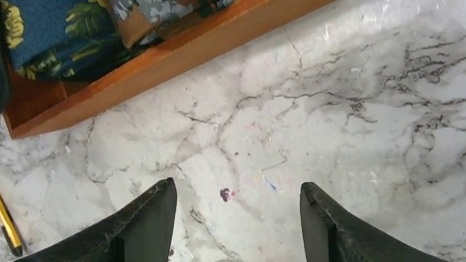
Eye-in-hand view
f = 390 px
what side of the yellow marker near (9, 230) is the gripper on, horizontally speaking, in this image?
right
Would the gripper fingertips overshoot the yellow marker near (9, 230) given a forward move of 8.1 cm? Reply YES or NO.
NO
